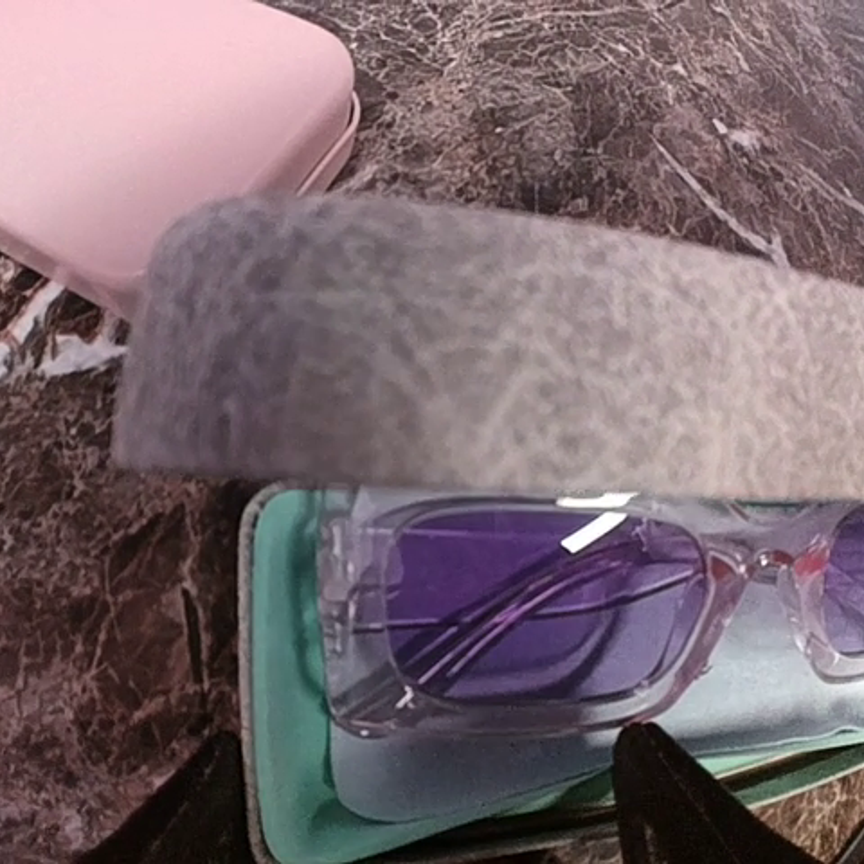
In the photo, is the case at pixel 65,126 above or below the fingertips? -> above
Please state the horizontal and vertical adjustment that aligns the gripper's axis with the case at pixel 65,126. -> 67 millimeters to the left, 101 millimeters up
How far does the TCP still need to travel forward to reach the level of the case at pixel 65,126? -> 41 millimeters
